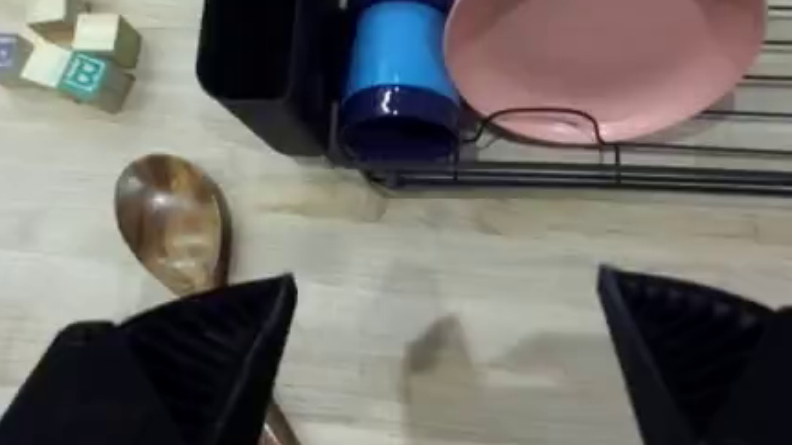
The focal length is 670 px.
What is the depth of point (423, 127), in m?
0.446
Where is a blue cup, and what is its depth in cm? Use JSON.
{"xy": [399, 107], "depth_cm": 39.0}
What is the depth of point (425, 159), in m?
0.442
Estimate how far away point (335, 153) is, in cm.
43.8
